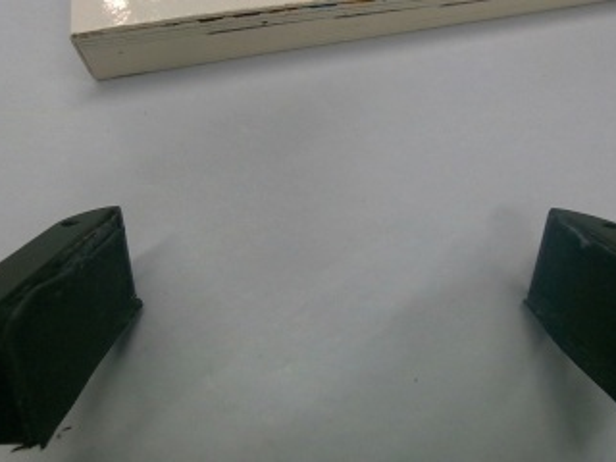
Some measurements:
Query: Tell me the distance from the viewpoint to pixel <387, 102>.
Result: 0.119m
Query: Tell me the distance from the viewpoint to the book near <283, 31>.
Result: 0.120m
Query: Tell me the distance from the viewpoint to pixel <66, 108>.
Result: 0.117m
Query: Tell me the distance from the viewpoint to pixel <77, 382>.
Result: 0.068m
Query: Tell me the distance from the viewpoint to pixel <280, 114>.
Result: 0.117m
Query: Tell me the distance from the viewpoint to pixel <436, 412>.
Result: 0.088m
